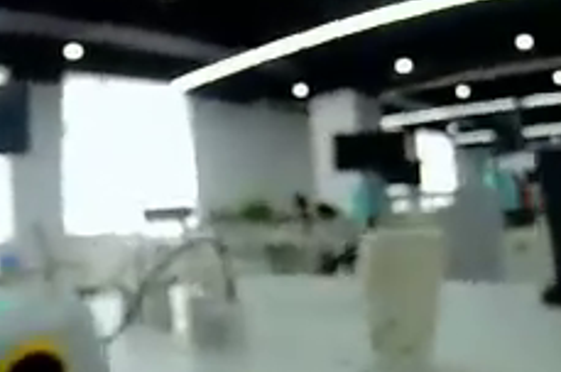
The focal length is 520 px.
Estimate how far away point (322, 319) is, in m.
0.718
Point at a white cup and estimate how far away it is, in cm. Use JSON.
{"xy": [398, 258], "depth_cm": 42.1}
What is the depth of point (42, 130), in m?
4.723
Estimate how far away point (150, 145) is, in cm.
554.1
